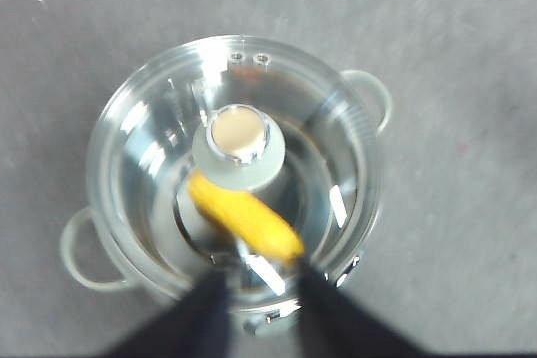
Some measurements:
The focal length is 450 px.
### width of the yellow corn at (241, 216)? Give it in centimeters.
About 4.1 centimeters, judging by the image.

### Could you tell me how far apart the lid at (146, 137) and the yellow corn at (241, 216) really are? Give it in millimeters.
It comes to 111 millimeters.

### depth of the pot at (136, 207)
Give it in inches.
That's 15.5 inches.

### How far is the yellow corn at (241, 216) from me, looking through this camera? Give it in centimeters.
About 41.2 centimeters from the camera.

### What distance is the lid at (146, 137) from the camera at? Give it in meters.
The camera is 0.406 meters from the lid at (146, 137).

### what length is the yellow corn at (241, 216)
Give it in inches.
Somewhere around 4.9 inches.

